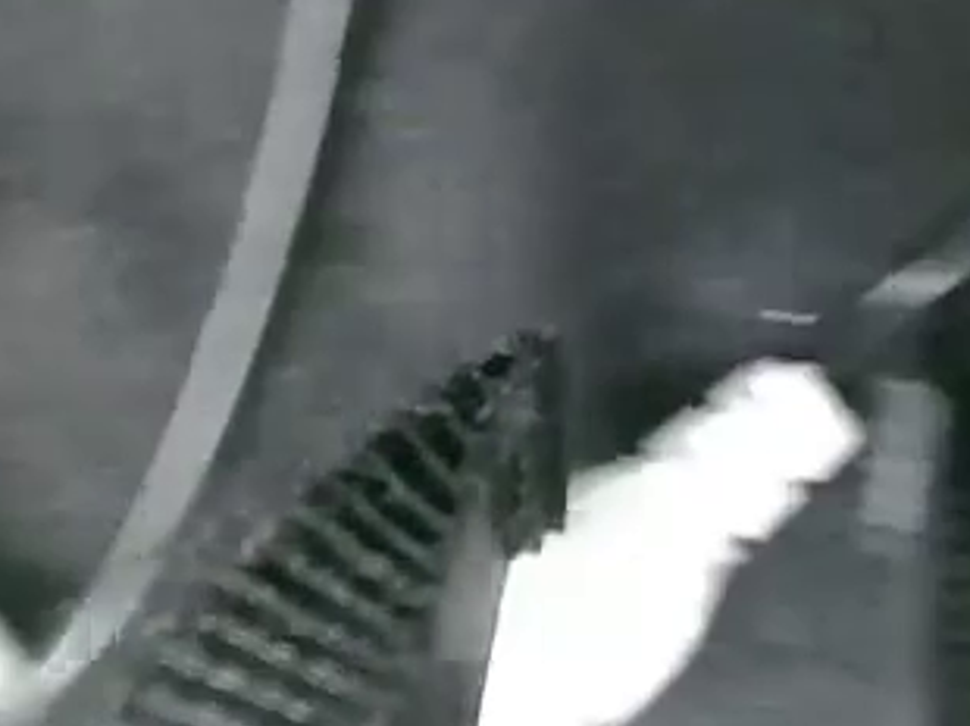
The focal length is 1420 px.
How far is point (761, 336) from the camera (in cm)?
11.6
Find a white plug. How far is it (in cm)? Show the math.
Position in the image: (605, 614)
Endpoints: (569, 499), (714, 608)
Size in the image = sqrt((714 - 569)^2 + (608 - 499)^2) = 181 px
Real size ≈ 1.5 cm
Distance = focal length * real size / size in the image = 1420 * 1.5 / 181 = 11.8 cm
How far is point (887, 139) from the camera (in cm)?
10.8
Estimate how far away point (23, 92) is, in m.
0.123
